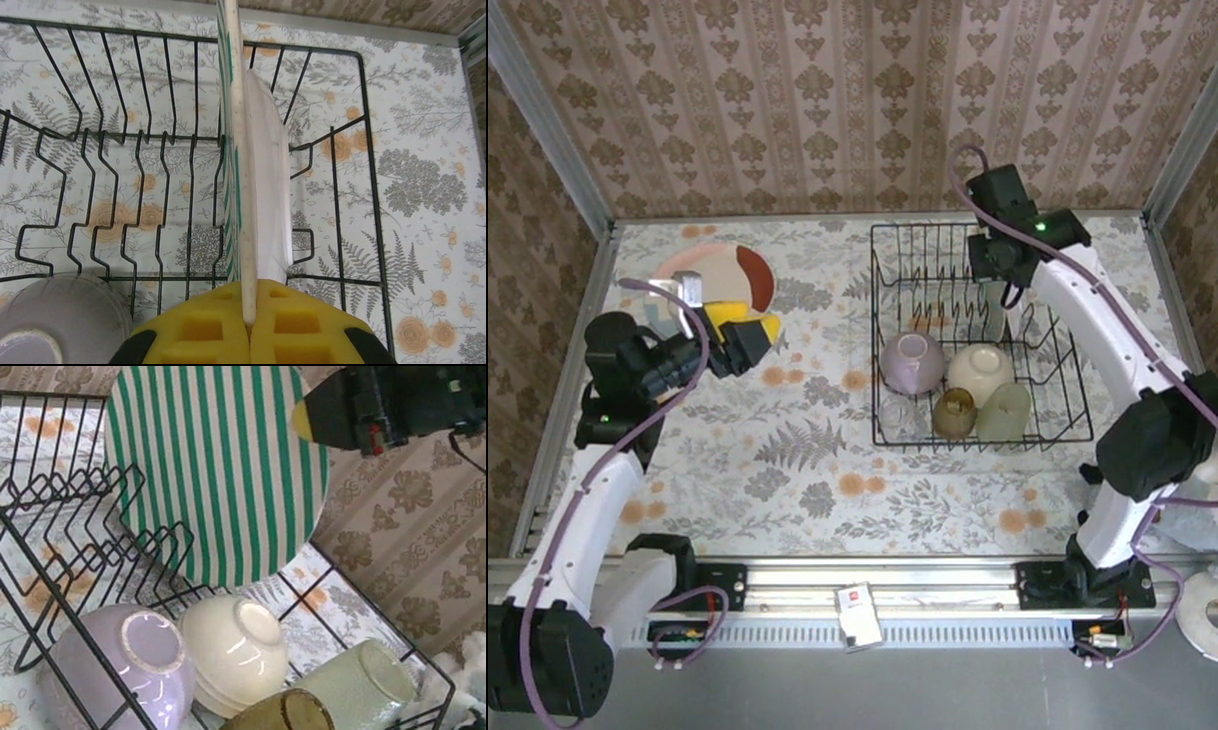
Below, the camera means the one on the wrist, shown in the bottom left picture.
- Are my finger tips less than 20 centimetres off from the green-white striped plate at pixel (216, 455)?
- Nope
